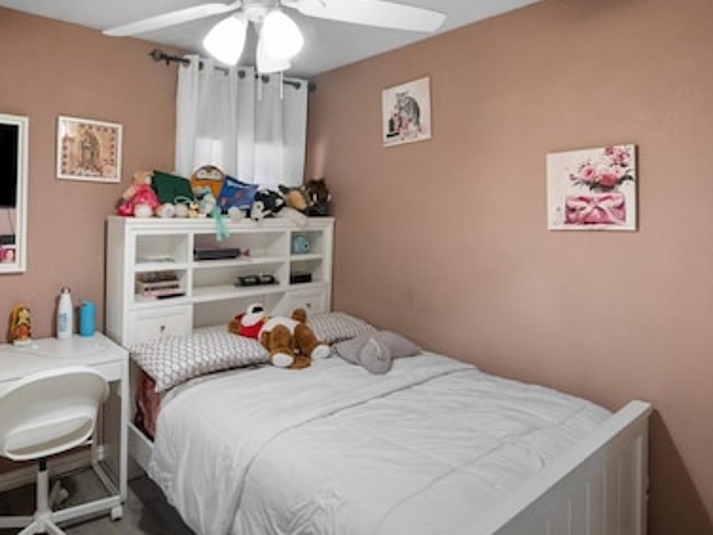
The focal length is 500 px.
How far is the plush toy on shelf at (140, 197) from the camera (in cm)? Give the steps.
Opposite edges: (142, 171), (142, 218)
Real span ~ 26.6 cm
Apparent span = 218 - 171 = 47 px
Distance = focal length * real span / apparent span = 500 * 26.6 / 47 = 283.0 cm
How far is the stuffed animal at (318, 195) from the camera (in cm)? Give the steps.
Opposite edges: (318, 178), (318, 217)
Real span ~ 27.3 cm
Apparent span = 217 - 178 = 39 px
Distance = focal length * real span / apparent span = 500 * 27.3 / 39 = 350.0 cm
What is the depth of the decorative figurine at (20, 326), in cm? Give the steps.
Opposite edges: (19, 304), (19, 344)
Real span ~ 20.6 cm
Apparent span = 344 - 304 = 40 px
Distance = focal length * real span / apparent span = 500 * 20.6 / 40 = 257.5 cm
